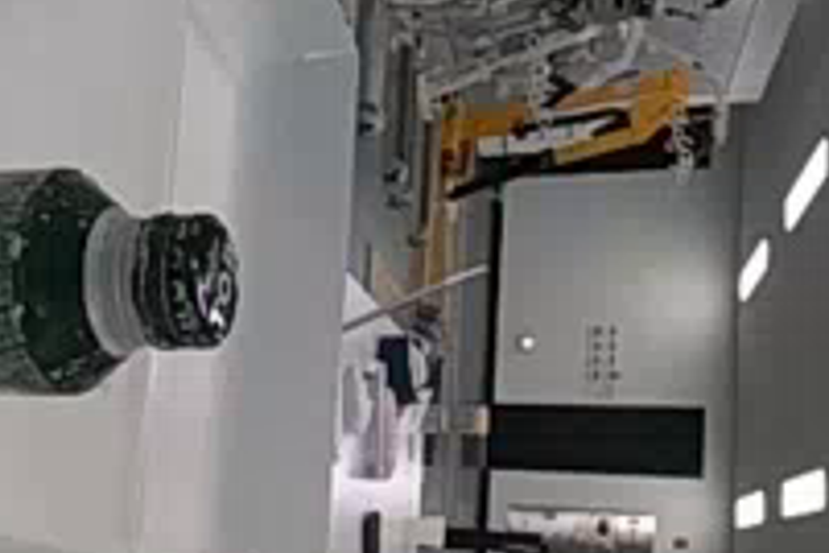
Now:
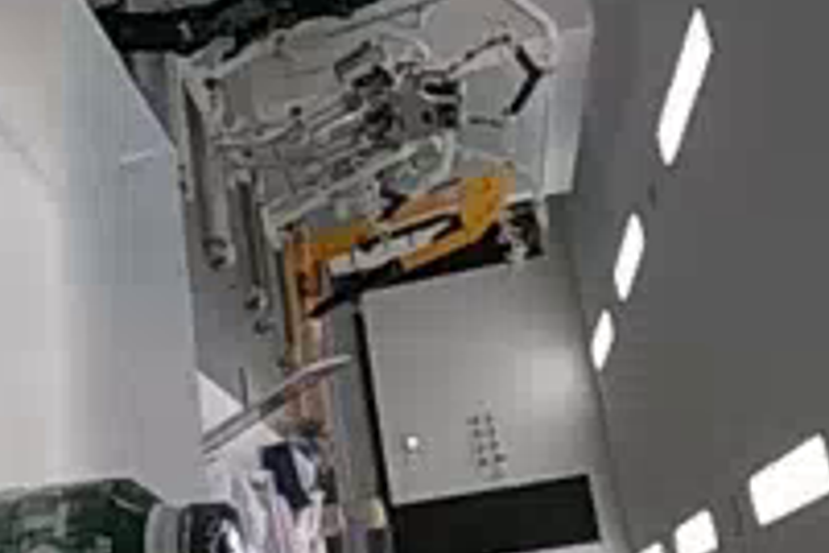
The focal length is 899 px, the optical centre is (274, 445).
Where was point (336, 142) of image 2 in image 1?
[513, 15]
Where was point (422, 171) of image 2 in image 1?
[600, 59]
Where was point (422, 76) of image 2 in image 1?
out of view
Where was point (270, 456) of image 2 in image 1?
[385, 346]
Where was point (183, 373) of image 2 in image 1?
[333, 275]
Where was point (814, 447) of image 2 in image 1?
out of view
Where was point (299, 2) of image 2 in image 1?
out of view
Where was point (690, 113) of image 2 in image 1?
out of view
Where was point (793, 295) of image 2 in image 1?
out of view
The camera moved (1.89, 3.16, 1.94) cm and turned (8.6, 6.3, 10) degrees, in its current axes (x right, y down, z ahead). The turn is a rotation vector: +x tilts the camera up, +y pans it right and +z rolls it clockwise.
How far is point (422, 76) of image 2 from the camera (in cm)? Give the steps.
Match in image 1: out of view, so can't triangulate
Depth: about 373.1 cm
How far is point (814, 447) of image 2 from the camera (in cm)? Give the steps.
Match in image 1: out of view, so can't triangulate
Depth: about 423.3 cm
